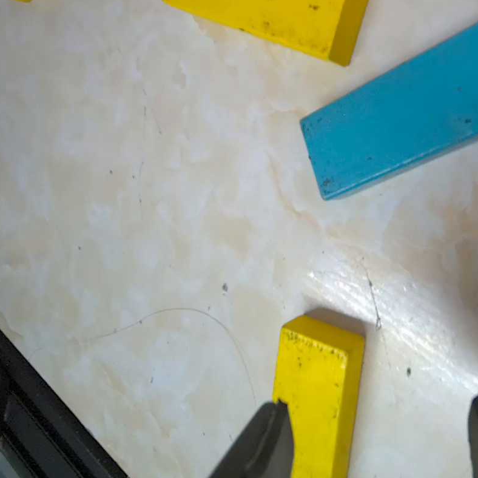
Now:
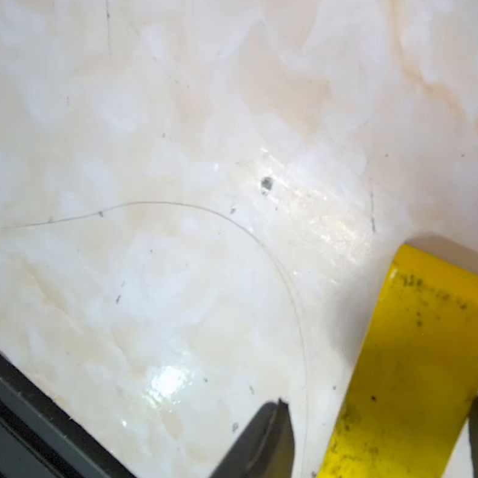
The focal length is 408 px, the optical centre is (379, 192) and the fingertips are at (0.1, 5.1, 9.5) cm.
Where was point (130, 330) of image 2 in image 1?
[159, 402]
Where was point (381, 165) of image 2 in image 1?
[282, 266]
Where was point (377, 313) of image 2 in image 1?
[279, 363]
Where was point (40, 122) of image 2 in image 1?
[109, 269]
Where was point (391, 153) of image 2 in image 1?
[286, 257]
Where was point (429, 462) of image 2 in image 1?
[322, 469]
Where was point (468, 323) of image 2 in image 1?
[325, 360]
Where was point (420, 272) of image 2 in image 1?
[299, 329]
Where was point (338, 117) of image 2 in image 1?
[256, 240]
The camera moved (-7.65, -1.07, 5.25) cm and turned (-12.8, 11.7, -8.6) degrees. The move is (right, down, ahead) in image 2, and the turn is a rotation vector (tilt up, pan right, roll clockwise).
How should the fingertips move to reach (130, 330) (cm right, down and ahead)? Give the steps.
In image 1: (159, 402)
Lens distortion: small
Without the rotation = (159, 402) rotated by (12.8, -11.7, 8.6) degrees = (36, 276)
Parallax in x = 36 − 130 = -94 px
Pixels from centre = 36 − 379 = -343 px
Depth = (focal length × move right − pixels from centre × move ahead) ÷ parallax = (408 × (-7.65) − (-343) × 5.25) ÷ (-94) = (-3121.2 − (-1800.75)) ÷ (-94) = -1320.45 ÷ (-94) = 14.0 cm
Right of the camera ≈ -8.5 cm
Down from the camera ≈ 4.5 cm
Offset = (right, down, depth) − fingertips = (-8.5, 4.5, 14.0) − (0.1, 5.1, 9.5) = (-8.6, -0.6, 4.5) cm
Is that point where the fingertips would close? no
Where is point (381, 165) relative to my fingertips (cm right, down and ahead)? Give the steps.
In image 1: (282, 266)
Lens distortion: small
Without the rotation = (282, 266) rotated by (12.8, -11.7, 8.6) degrees = (186, 153)
Parallax in x = 186 − 381 = -195 px
Pixels from centre = 186 − 379 = -193 px
Depth = (focal length × move right − pixels from centre × move ahead) ÷ parallax = (408 × (-7.65) − (-193) × 5.25) ÷ (-195) = (-3121.2 − (-1013.25)) ÷ (-195) = -2107.95 ÷ (-195) = 10.8 cm
Right of the camera = (x − centre x) × depth ÷ focal length = (381 − 379) × 10.8 ÷ 408 = 0.1 cm
Down from the camera = (y − centre y) × depth ÷ focal length = (165 − 192) × 10.8 ÷ 408 = -0.7 cm
Offset = (right, down, depth) − fingertips = (0.1, -0.7, 10.8) − (0.1, 5.1, 9.5) = (0.0, -5.8, 1.3) cm
Is that point where the fingertips would close? no
